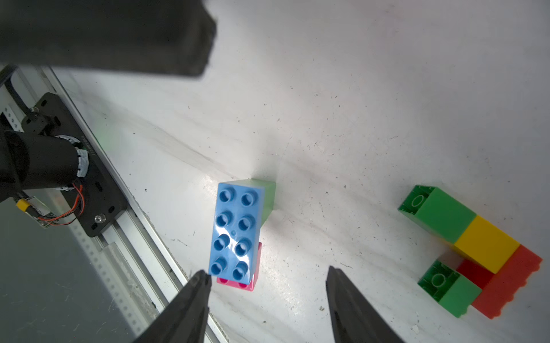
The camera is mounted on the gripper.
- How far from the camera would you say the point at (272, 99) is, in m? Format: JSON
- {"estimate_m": 0.229}
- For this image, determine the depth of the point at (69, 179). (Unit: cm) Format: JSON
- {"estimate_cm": 23.8}
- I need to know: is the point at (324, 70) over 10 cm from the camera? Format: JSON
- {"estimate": true}
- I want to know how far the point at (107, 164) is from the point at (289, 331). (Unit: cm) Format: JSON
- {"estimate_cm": 30.6}
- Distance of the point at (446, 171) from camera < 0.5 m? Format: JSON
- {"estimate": true}
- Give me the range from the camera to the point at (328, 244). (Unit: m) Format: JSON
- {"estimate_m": 0.216}
